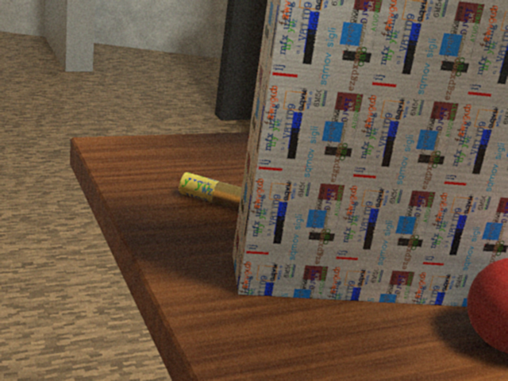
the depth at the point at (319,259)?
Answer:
48.8 centimeters from the camera.
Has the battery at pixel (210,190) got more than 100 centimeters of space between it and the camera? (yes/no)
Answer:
no
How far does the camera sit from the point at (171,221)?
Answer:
The camera is 57.4 centimeters from the point at (171,221).
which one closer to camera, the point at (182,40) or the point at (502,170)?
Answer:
I'd say the point at (502,170).
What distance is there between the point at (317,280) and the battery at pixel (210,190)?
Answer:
14.4 centimeters
